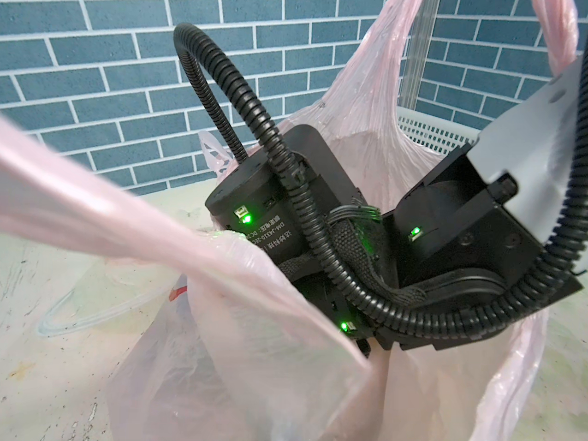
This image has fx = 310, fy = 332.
Query: What's the camera depth reading for pixel (559, 361)?
A) 0.33 m B) 0.65 m C) 1.29 m D) 0.17 m
Result: A) 0.33 m
Query: Is it pixel (562, 404) or pixel (48, 43) that's closer to the camera?
A) pixel (48, 43) B) pixel (562, 404)
Result: B) pixel (562, 404)
Query: I'd like to know the distance between pixel (13, 50) and pixel (48, 43).
A) 0.02 m B) 0.10 m C) 0.05 m D) 0.21 m
Result: C) 0.05 m
Query: What's the z-distance of pixel (37, 36) from the camera?
A) 1.43 m B) 0.48 m C) 0.83 m D) 2.46 m
Result: B) 0.48 m
Query: Compare pixel (134, 14) with pixel (464, 12): which one is closer to the camera?
A) pixel (134, 14) B) pixel (464, 12)
Result: A) pixel (134, 14)
Query: how far away is pixel (13, 50) from the camera in this shot
A) 0.30 m B) 0.47 m
Result: B) 0.47 m
Query: Measure the straight-line distance from pixel (562, 404) to pixel (37, 36).
A) 0.42 m B) 0.80 m C) 2.86 m D) 1.51 m
Result: B) 0.80 m
